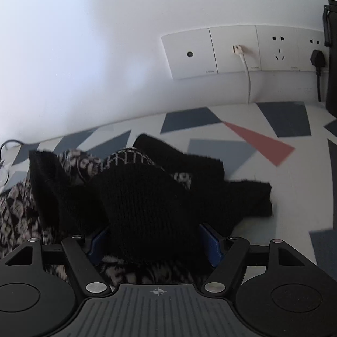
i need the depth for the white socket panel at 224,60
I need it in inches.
13 inches.
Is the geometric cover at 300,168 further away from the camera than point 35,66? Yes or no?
No.
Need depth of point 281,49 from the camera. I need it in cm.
29 centimeters.
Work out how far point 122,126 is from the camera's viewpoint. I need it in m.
0.42 meters.
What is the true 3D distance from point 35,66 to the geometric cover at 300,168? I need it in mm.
554 millimeters.
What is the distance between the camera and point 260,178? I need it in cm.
24 centimeters.
